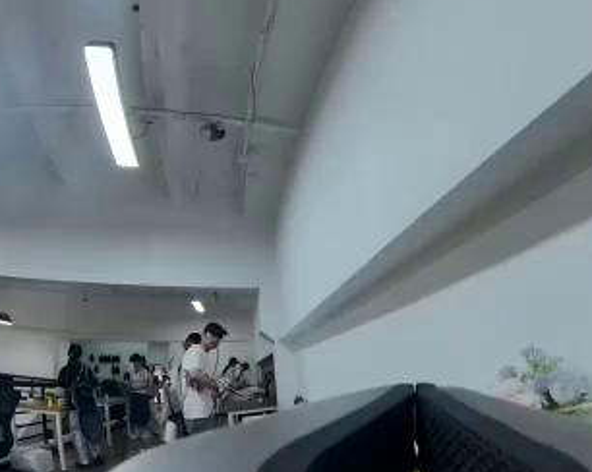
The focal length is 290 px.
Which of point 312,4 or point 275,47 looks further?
point 275,47

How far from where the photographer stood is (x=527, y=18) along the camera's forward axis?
35.8 cm

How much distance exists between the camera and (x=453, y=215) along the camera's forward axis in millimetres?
677

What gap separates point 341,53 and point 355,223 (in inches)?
45.84

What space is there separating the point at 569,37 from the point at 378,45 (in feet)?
3.062

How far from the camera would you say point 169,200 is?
3777 mm

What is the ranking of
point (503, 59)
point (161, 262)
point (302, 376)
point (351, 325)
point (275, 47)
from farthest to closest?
point (161, 262)
point (302, 376)
point (275, 47)
point (351, 325)
point (503, 59)

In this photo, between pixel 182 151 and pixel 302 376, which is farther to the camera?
pixel 182 151

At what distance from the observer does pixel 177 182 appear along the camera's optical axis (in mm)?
3491

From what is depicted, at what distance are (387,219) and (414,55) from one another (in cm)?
52.5

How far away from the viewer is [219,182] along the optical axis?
3.548 m

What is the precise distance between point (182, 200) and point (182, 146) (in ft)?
3.288

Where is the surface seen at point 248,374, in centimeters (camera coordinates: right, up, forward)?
(-97.4, -249.6, 530.8)

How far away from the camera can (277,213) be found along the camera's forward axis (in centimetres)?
373.2

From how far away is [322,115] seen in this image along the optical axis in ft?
6.179

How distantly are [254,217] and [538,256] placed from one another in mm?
3634

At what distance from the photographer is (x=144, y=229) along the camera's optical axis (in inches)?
139.94

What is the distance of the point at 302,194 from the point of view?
2.234 metres

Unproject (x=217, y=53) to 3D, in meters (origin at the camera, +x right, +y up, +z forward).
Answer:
(-0.646, 1.313, 2.068)

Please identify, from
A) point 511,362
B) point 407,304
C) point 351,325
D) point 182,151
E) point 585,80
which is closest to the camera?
point 585,80

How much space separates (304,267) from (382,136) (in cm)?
121.2

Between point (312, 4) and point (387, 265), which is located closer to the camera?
point (387, 265)

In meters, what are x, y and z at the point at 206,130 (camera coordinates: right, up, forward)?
(-0.730, 0.810, 2.348)
